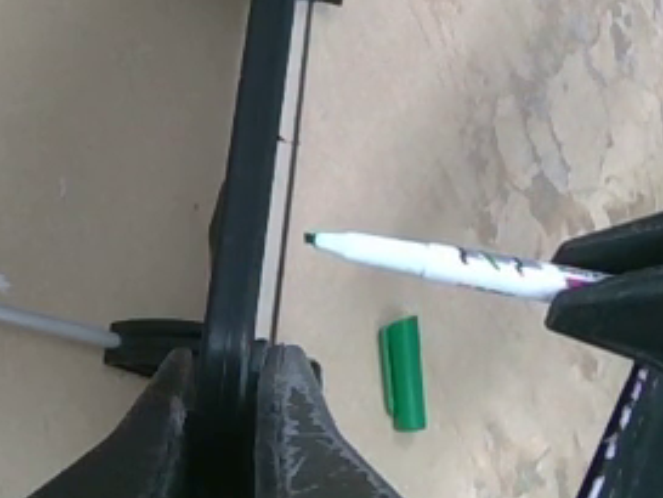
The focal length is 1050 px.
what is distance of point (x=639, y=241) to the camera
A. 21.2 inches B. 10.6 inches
B
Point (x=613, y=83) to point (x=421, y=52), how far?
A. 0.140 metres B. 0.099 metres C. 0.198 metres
A
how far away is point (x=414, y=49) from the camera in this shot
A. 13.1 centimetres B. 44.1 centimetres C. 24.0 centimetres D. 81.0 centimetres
B
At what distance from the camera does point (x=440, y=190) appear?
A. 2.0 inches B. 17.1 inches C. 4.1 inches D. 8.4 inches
B
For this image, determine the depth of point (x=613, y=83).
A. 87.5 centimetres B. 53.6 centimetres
B
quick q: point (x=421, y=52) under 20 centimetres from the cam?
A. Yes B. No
B
